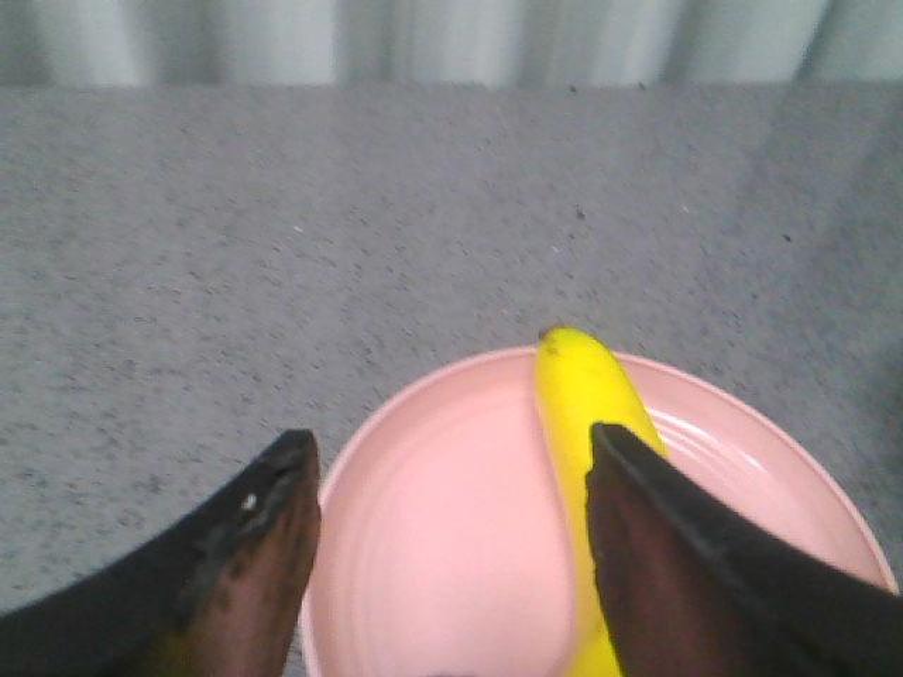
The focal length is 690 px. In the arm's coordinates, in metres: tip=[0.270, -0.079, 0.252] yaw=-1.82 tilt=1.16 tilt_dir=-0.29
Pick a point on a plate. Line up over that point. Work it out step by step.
Plate: at (440, 577)
Spot straight below the gripper: below the picture
Gap right in the picture: about 0.016 m
Gap up in the picture: about 0.056 m
Picture right, in the arm's axes = (cos(yaw), sin(yaw)) = (cos(-1.82), sin(-1.82)) = (-0.247, -0.969)
Picture up, in the arm's axes = (-sin(yaw), cos(yaw)) = (0.969, -0.247)
Move = gap right * picture right + gap up * picture up = 0.016 * (-0.247, -0.969) + 0.056 * (0.969, -0.247) = (0.050, -0.029) m
New position = tip + move = (0.270, -0.079) + (0.050, -0.029) = (0.320, -0.108) m
Distance to move = sqrt(0.050^2 + (-0.029)^2) = 0.058 m
Lined up already (within 0.02 m)? 0.058 >= 0.02, so no
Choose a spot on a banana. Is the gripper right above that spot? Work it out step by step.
Banana: at (584, 387)
Spot straight below the gripper: below the picture
Gap right in the picture: about 0.064 m
Gap up in the picture: about 0.112 m
Picture right, in the arm's axes = (cos(yaw), sin(yaw)) = (cos(-1.82), sin(-1.82)) = (-0.247, -0.969)
Picture up, in the arm's axes = (-sin(yaw), cos(yaw)) = (0.969, -0.247)
Move = gap right * picture right + gap up * picture up = 0.064 * (-0.247, -0.969) + 0.112 * (0.969, -0.247) = (0.093, -0.090) m
New position = tip + move = (0.270, -0.079) + (0.093, -0.090) = (0.363, -0.169) m
Distance to move = sqrt(0.093^2 + (-0.090)^2) = 0.129 m
Lined up (within 0.02 m)? 0.129 >= 0.02, so no
